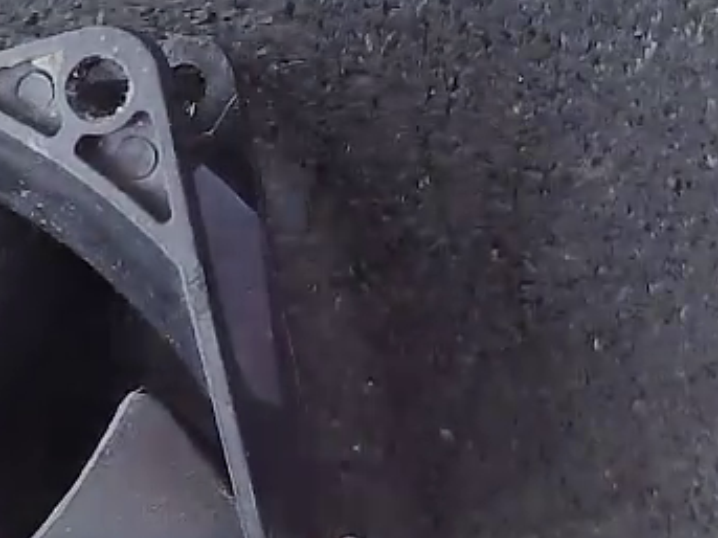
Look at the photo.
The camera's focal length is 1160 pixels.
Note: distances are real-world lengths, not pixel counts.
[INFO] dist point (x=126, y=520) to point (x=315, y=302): 1.4 inches
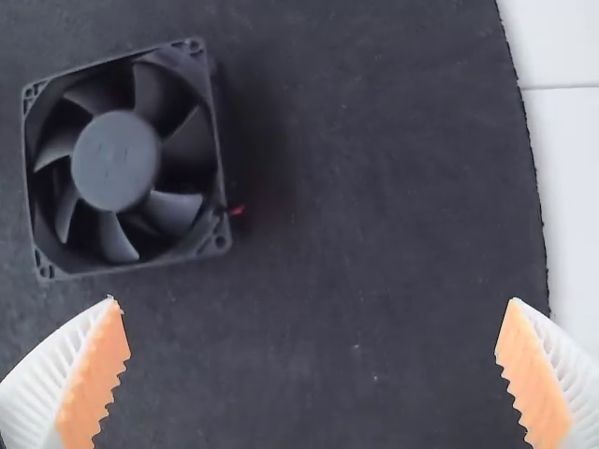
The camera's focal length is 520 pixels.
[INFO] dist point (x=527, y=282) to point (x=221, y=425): 6.8 inches
